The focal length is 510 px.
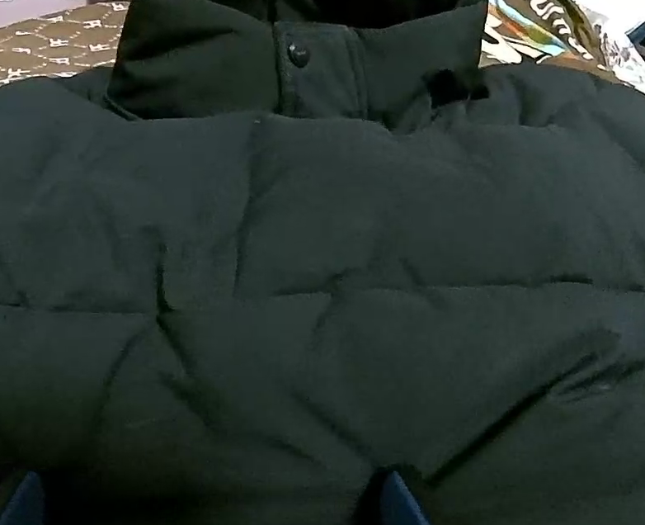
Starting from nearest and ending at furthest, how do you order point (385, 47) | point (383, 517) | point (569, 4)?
point (383, 517), point (385, 47), point (569, 4)

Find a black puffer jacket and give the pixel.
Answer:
(247, 247)

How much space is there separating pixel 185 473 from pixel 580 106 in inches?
13.38

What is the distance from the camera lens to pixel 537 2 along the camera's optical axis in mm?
981

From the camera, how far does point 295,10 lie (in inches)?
11.26

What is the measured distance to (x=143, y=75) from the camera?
0.761 ft

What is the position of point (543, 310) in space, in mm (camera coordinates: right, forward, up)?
(60, 126, -11)

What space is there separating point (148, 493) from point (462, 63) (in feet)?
0.995

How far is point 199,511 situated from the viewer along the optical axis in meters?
0.094

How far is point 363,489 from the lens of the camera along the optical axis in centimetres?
10.3

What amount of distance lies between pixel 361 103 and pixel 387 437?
0.220 meters

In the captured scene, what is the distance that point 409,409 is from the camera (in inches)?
4.31

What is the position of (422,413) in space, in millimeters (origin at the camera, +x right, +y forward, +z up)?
(24, 109, -33)

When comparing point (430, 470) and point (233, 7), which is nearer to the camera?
point (430, 470)

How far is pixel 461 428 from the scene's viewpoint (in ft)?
0.360

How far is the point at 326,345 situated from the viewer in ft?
0.383

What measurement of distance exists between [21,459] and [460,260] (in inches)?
4.82

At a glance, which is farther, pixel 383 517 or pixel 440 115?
pixel 440 115
